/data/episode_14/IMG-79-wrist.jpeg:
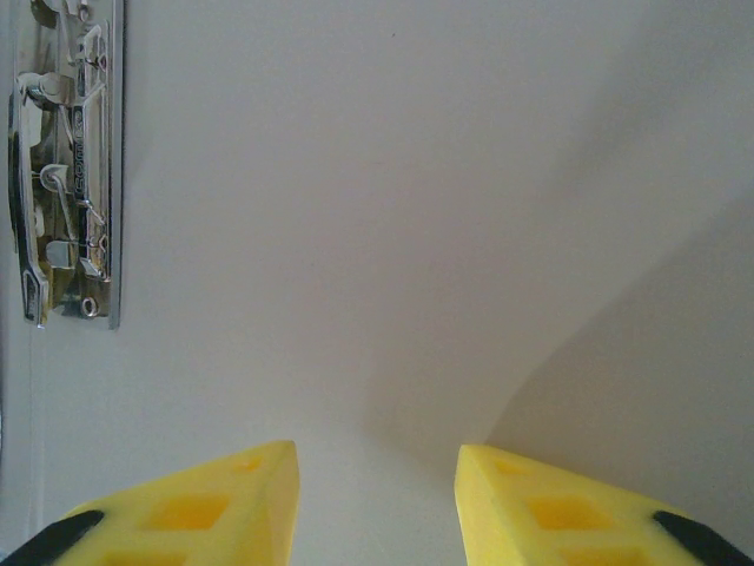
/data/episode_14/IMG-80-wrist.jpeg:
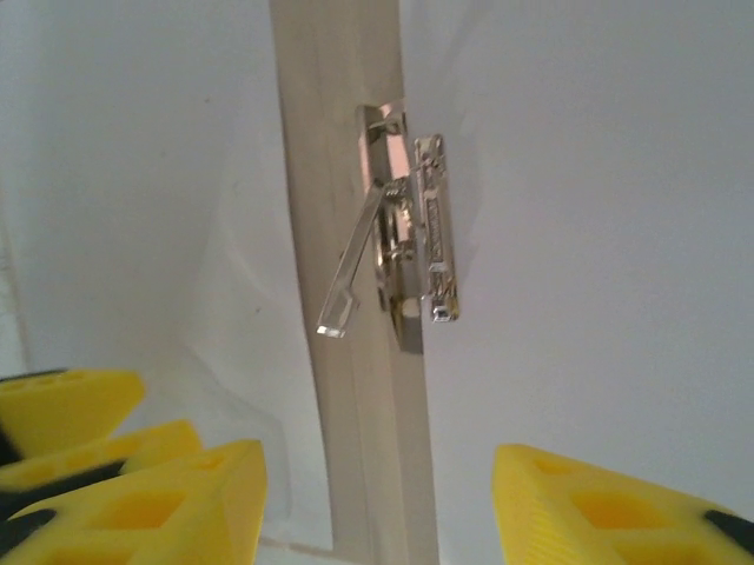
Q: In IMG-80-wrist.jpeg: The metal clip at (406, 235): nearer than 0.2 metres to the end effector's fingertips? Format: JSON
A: {"result": true}
